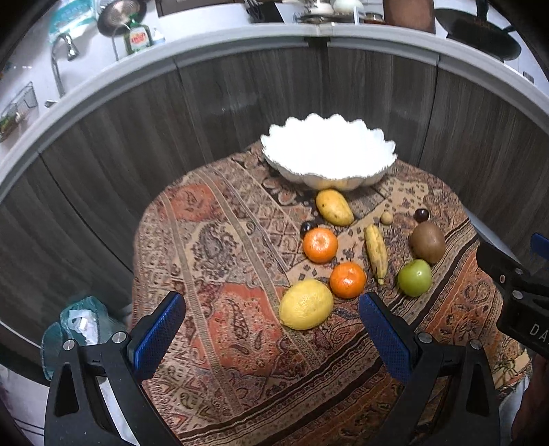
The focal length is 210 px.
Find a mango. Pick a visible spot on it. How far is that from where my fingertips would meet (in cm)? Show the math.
Where the fingertips would meet: at (271, 288), depth ≈ 13.1 cm
Mango: at (334, 207), depth ≈ 31.9 cm
Ahead = object depth − fingertip depth = 31.9 − 13.1 = 18.8 cm
Right of the fingertips ≈ 9.7 cm
Down from the fingertips ≈ -7.5 cm
Distance = √(ahead² + right² + down²) = √(18.8² + 9.7² + (-7.5)²) = 22.4 cm
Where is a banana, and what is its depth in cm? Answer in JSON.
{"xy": [376, 252], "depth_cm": 26.0}
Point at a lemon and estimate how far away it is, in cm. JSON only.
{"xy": [305, 304], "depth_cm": 20.7}
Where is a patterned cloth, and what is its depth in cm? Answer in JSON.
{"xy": [220, 274], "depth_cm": 29.3}
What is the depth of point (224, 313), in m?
0.254
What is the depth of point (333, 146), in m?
0.479
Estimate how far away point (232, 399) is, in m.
0.180
